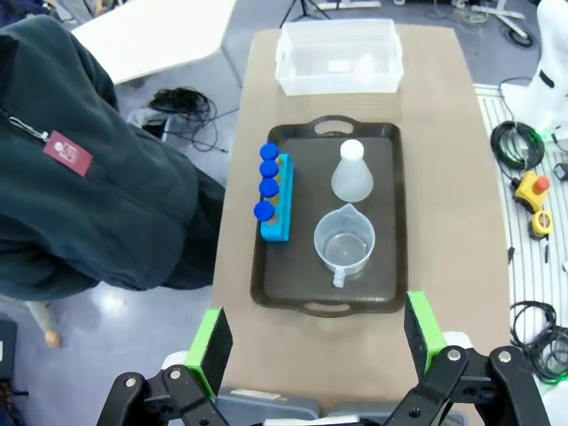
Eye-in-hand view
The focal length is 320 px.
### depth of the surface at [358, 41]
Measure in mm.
758mm

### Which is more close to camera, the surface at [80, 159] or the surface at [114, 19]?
The surface at [80, 159]

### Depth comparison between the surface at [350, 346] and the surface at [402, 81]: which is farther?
The surface at [402, 81]

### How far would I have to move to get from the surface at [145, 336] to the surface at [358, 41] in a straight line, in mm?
1689mm

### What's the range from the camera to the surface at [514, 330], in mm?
589mm

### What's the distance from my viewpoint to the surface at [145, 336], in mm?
1569mm

